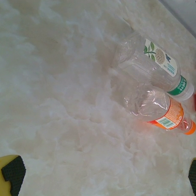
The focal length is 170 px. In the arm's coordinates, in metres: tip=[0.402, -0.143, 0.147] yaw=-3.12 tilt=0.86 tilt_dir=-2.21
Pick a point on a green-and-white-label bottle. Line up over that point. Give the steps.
Green-and-white-label bottle: at (159, 59)
Spot straight below the gripper: (41, 148)
Gap right in the picture: about 0.142 m
Gap up in the picture: about 0.127 m
Picture right, in the arm's axes = (cos(yaw), sin(yaw)) = (cos(-3.12), sin(-3.12)) = (-1.000, -0.022)
Picture up, in the arm's axes = (-sin(yaw), cos(yaw)) = (0.022, -1.000)
Move = gap right * picture right + gap up * picture up = 0.142 * (-1.000, -0.022) + 0.127 * (0.022, -1.000) = (-0.139, -0.130) m
Goal = tip + move = (0.402, -0.143) + (-0.139, -0.130) = (0.263, -0.273) m
Length of the move = sqrt((-0.139)^2 + (-0.130)^2) = 0.190 m
Lined up already (within 0.02 m)? 0.190 >= 0.02, so no
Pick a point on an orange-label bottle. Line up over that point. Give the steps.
Orange-label bottle: at (165, 111)
Spot straight below the gripper: (41, 148)
Gap right in the picture: about 0.154 m
Gap up in the picture: about 0.051 m
Picture right, in the arm's axes = (cos(yaw), sin(yaw)) = (cos(-3.12), sin(-3.12)) = (-1.000, -0.022)
Picture up, in the arm's axes = (-sin(yaw), cos(yaw)) = (0.022, -1.000)
Move = gap right * picture right + gap up * picture up = 0.154 * (-1.000, -0.022) + 0.051 * (0.022, -1.000) = (-0.153, -0.054) m
Goal = tip + move = (0.402, -0.143) + (-0.153, -0.054) = (0.249, -0.197) m
Length of the move = sqrt((-0.153)^2 + (-0.054)^2) = 0.162 m
Lined up already (within 0.02 m)? 0.162 >= 0.02, so no
